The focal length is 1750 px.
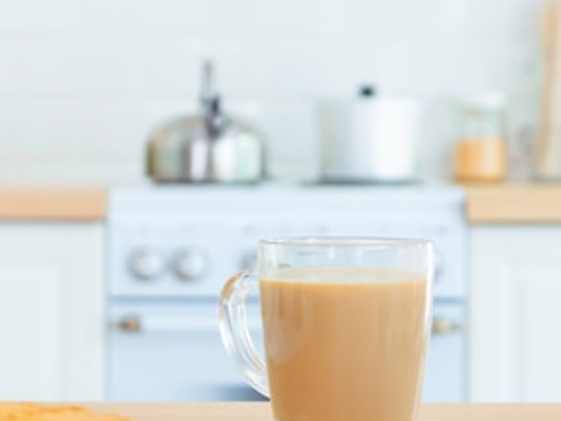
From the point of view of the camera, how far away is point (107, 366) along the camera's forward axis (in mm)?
2920

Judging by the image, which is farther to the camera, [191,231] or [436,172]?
[436,172]

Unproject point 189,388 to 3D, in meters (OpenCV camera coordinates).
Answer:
(-0.15, 0.30, 2.93)

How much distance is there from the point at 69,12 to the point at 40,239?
85 centimetres

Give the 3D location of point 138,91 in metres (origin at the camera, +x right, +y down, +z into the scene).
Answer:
(-0.29, -0.25, 3.64)

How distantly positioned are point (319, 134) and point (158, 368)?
70 cm

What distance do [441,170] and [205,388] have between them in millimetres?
934

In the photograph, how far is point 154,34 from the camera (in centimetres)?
364

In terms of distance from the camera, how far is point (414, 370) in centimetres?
106

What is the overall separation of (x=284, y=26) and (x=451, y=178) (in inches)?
18.4

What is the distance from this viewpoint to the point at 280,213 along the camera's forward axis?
2.93 meters

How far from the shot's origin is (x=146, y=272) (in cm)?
290

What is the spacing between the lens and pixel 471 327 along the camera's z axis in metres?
2.92

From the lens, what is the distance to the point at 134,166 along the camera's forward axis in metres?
3.62

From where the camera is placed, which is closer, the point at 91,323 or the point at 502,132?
the point at 91,323

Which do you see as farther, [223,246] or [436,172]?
[436,172]

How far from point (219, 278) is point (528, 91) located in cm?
99

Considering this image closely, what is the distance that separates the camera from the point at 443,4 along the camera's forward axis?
11.9 ft

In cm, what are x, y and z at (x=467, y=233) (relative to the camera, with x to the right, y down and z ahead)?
(31, 4, 293)

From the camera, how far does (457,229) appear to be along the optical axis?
293 cm

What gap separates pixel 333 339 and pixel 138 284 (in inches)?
74.2
